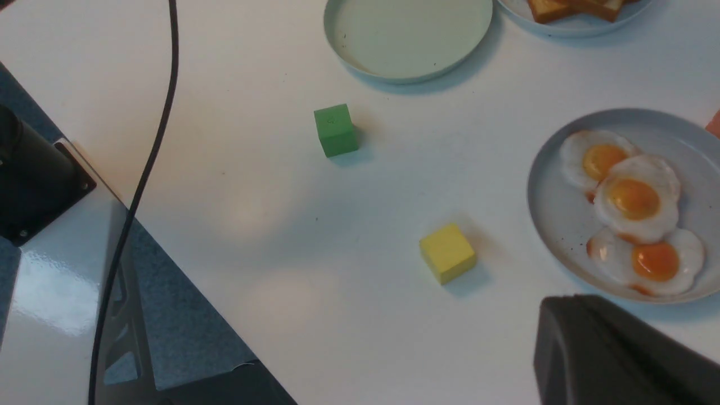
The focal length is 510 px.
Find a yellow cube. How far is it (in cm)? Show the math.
Pixel: (448, 252)
Edges: (434, 231), (461, 274)
Size in pixels = sqrt((461 - 434)^2 + (274 - 231)^2) = 51 px
True size: about 4.4 cm
Depth = focal length * true size / size in pixels = 510 * 4.4 / 51 = 44.0 cm
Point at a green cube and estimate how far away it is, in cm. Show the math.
Pixel: (336, 129)
Edges: (330, 106), (342, 154)
Size in pixels = sqrt((342 - 330)^2 + (154 - 106)^2) = 49 px
True size: about 4.8 cm
Depth = focal length * true size / size in pixels = 510 * 4.8 / 49 = 50.0 cm
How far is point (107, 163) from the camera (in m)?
0.557
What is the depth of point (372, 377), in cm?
42.4
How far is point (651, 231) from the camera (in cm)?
42.9
